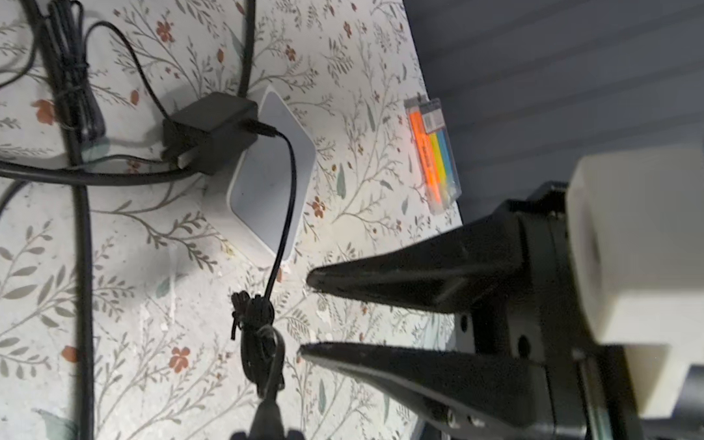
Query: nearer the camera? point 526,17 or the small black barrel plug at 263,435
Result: small black barrel plug at 263,435
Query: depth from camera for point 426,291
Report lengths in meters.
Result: 0.203
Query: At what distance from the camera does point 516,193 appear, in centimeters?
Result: 73.2
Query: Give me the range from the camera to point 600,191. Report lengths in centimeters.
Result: 10.2
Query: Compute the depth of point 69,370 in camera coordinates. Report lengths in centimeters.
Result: 17.7
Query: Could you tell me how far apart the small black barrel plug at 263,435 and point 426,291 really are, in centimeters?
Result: 12.1
